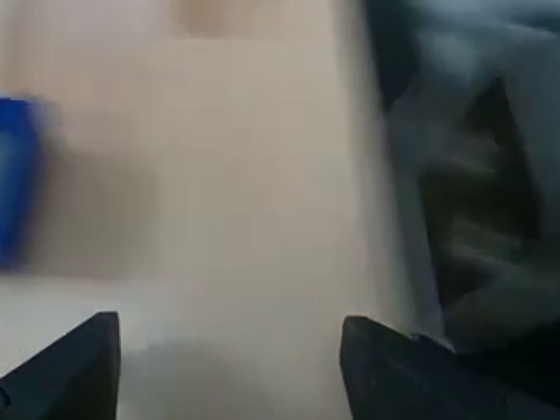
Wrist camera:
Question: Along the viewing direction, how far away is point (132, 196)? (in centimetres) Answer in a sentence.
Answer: From the lens, point (132, 196) is about 12.4 centimetres away.

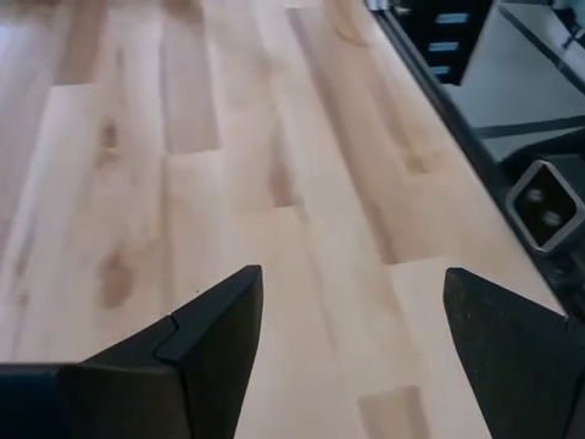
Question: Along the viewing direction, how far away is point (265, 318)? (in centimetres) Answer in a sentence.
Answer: From the lens, point (265, 318) is about 21.7 centimetres away.

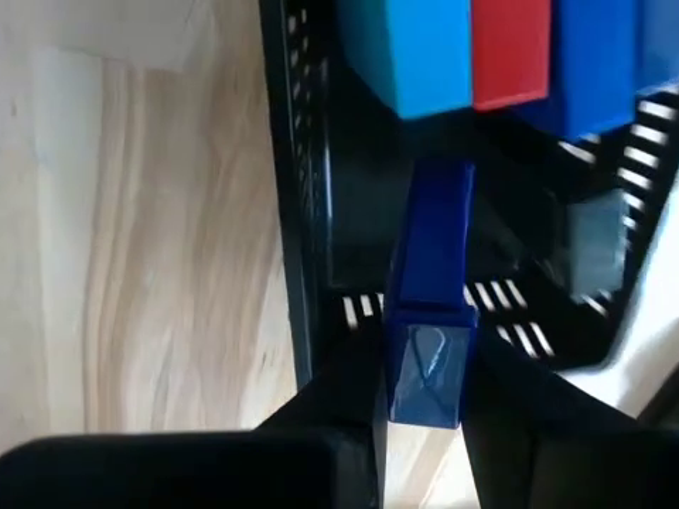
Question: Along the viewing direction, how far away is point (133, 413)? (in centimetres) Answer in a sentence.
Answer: From the lens, point (133, 413) is about 20.8 centimetres away.

